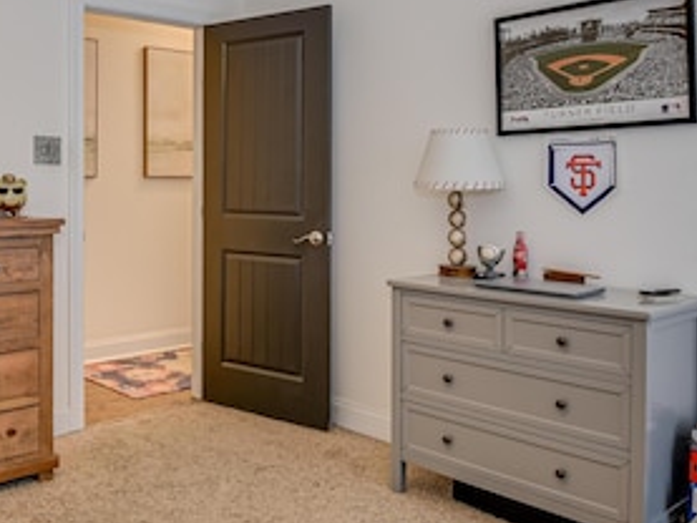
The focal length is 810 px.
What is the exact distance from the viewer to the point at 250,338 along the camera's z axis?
422 centimetres

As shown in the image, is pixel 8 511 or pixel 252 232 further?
pixel 252 232

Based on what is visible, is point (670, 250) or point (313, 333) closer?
point (670, 250)

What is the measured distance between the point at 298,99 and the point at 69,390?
1781mm

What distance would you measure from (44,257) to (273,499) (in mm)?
1260

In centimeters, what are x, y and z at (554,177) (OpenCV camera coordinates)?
(77, -34, 336)

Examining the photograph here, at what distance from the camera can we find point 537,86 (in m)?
3.36

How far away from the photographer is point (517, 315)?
2.97 meters

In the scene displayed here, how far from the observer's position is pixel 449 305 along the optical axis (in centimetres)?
314

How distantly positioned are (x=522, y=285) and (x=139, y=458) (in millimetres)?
1712

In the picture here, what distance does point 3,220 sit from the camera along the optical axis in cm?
290

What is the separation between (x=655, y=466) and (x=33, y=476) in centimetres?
217

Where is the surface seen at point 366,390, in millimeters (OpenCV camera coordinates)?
(57, 602, 4036)

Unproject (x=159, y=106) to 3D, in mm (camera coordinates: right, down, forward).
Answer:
(-1284, -1058, 5362)

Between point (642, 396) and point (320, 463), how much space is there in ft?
4.49

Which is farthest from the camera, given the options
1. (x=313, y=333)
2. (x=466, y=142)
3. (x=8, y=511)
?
(x=313, y=333)

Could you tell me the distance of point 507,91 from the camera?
3443 mm

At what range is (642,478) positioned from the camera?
275cm

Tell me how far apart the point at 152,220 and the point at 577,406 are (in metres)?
3.33

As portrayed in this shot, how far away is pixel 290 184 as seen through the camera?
4.02 meters

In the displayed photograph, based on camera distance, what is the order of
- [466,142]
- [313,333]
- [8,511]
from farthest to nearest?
[313,333] > [466,142] > [8,511]

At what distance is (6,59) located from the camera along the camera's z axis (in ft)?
11.0

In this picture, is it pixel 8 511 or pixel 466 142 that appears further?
pixel 466 142
